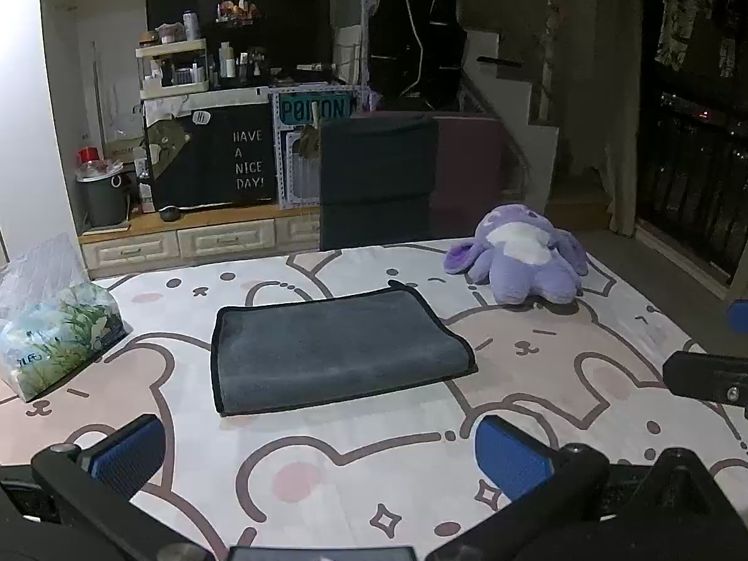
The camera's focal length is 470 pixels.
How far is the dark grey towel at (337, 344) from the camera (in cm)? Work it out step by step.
Real size: about 29.9 cm
Edges: (211, 365), (445, 328)
Apparent size = sqrt((445 - 211)^2 + (365 - 328)^2) = 237 px
Depth = focal length * real size / apparent size = 470 * 29.9 / 237 = 59.3 cm
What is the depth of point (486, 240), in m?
0.740
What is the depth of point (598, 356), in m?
0.557
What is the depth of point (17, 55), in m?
1.545
